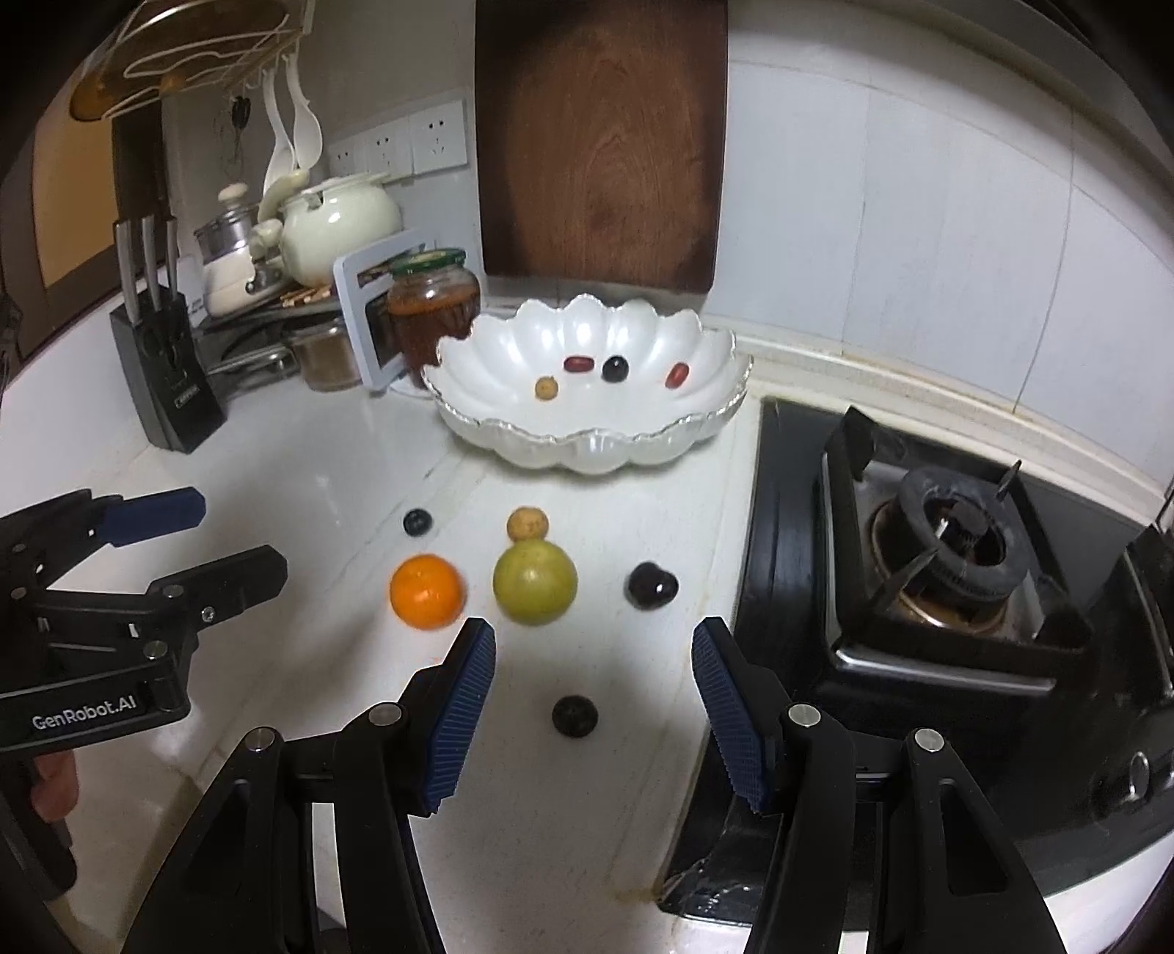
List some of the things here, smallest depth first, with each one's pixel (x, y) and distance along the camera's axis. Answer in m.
dark round fruit: [574, 716]; 0.201 m
green round fruit: [535, 581]; 0.234 m
orange fruit: [426, 591]; 0.235 m
dark round fruit: [649, 586]; 0.251 m
small tan round fruit: [525, 522]; 0.289 m
dark round fruit: [417, 522]; 0.305 m
glass jar: [431, 297]; 0.397 m
small tan round fruit: [546, 387]; 0.413 m
dark round fruit: [615, 369]; 0.437 m
white scalloped bowl: [585, 385]; 0.446 m

